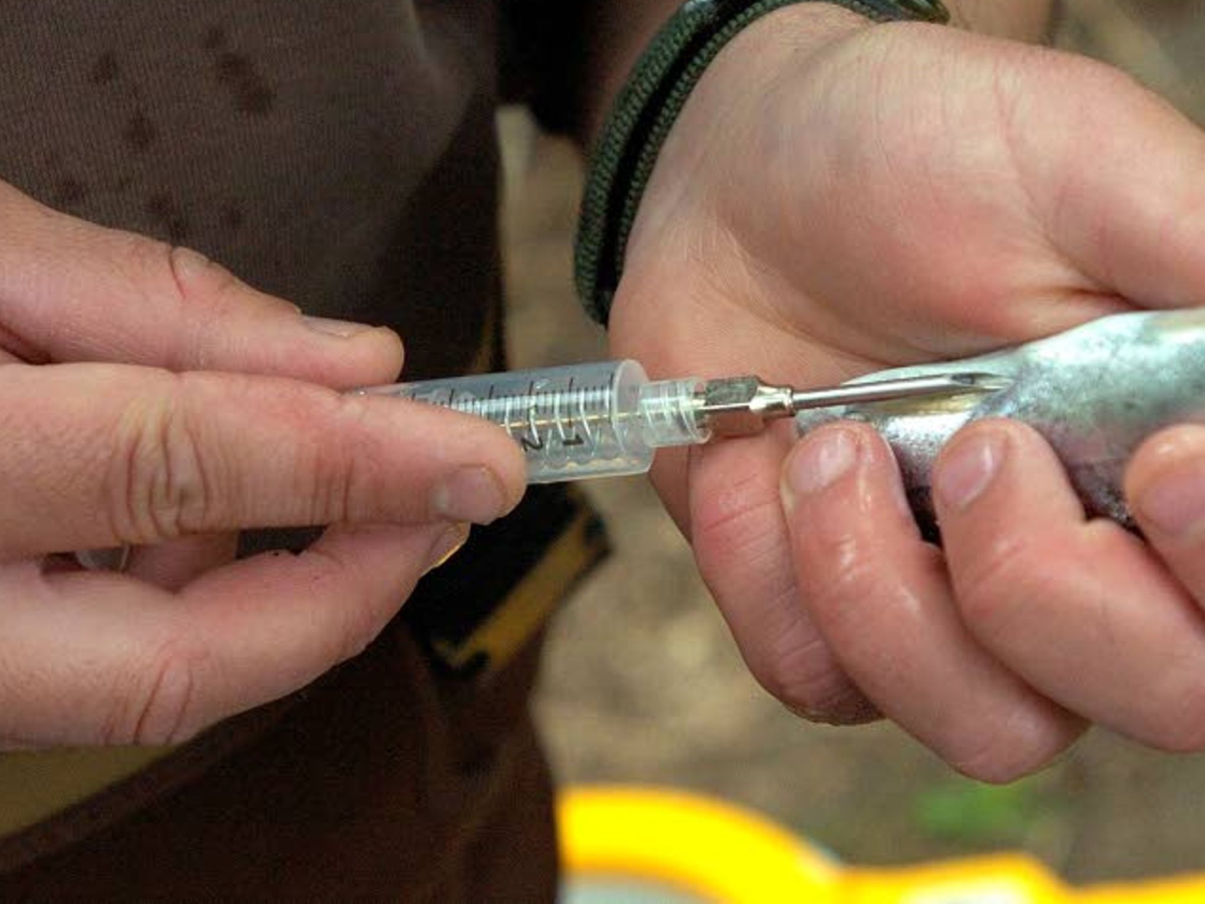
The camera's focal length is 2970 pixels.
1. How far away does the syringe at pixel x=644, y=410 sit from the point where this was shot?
38.0 cm
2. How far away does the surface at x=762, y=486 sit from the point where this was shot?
39.5 cm
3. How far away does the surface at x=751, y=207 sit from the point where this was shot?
40.7 cm
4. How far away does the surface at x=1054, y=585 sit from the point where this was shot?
35.7 cm
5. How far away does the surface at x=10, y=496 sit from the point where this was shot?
32.9 cm
